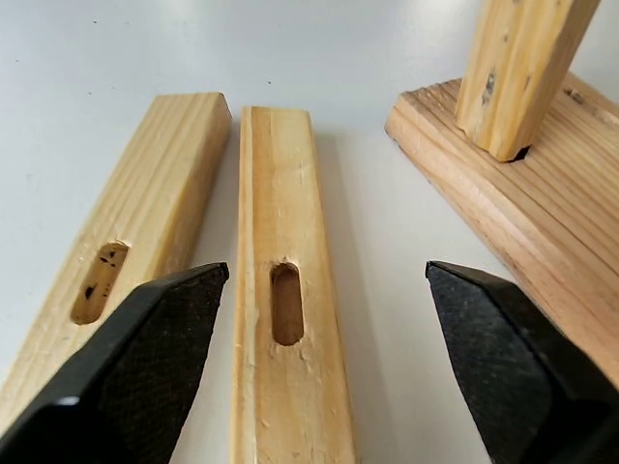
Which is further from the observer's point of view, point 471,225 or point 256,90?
point 256,90

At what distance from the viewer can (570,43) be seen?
0.352 ft

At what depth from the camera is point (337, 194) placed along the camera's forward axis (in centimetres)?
15.7

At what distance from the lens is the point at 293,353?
3.69 inches

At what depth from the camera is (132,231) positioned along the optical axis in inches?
4.38

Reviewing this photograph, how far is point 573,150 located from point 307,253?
0.500ft

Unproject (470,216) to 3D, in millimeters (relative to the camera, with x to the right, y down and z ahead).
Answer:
(77, -18, 150)

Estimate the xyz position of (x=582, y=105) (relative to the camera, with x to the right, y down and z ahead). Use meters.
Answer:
(0.160, -0.089, 0.177)

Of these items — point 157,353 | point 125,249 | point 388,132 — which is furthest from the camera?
point 388,132

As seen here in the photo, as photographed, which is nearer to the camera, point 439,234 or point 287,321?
point 287,321

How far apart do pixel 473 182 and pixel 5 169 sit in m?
0.231

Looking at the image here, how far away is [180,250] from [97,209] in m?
0.036

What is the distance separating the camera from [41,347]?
8.9cm

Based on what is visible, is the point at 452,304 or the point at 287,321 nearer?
the point at 452,304

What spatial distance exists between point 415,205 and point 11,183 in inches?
7.98

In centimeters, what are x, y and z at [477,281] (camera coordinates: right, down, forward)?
(3.9, 0.7, 7.2)

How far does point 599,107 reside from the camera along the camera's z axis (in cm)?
17.7

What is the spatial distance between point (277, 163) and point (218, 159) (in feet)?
0.129

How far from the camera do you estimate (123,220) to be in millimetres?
114

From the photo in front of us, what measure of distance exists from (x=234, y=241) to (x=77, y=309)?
0.062m

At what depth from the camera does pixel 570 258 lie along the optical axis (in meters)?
0.117

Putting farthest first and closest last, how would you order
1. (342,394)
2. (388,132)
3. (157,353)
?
(388,132), (342,394), (157,353)

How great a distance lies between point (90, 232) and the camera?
111 millimetres
